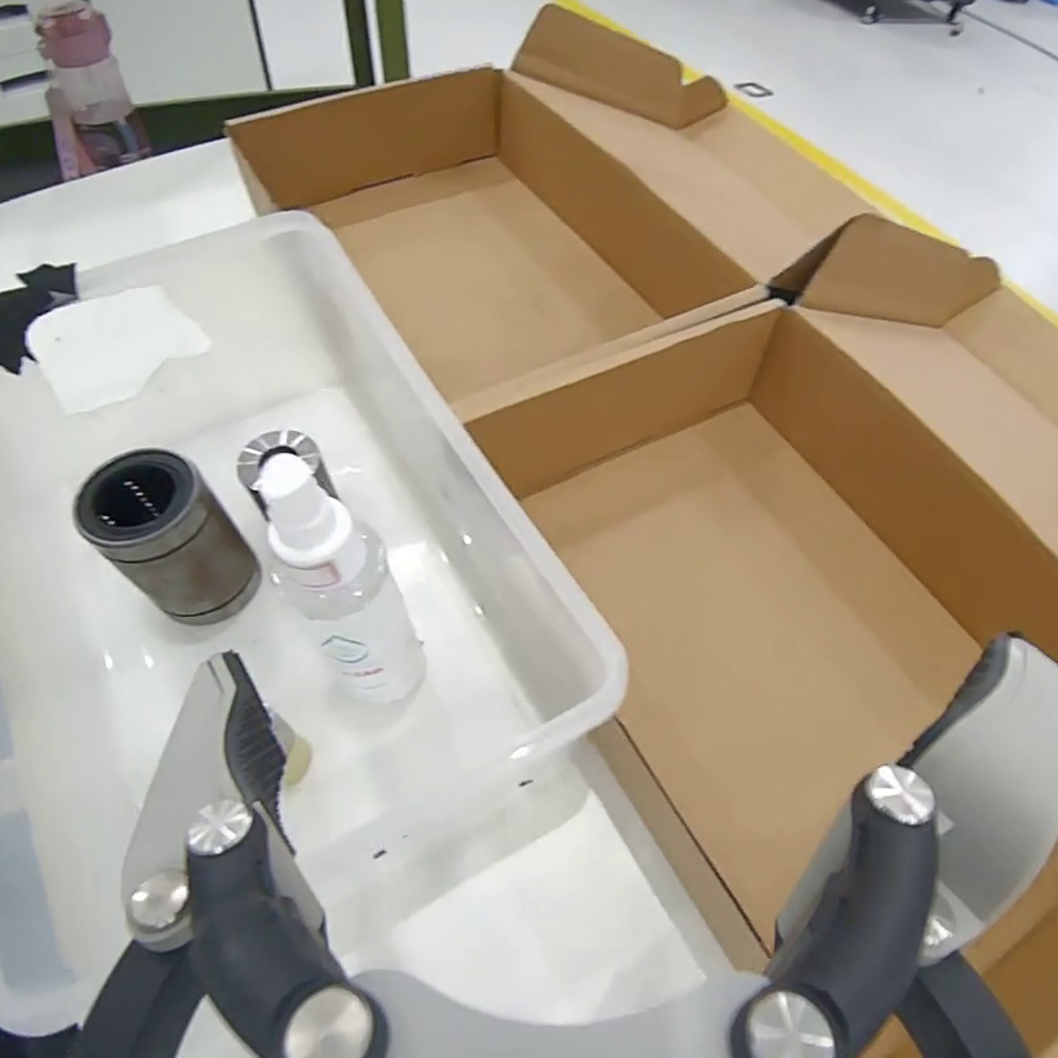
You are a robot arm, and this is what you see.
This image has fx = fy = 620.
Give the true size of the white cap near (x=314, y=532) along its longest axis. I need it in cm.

4.1 cm.

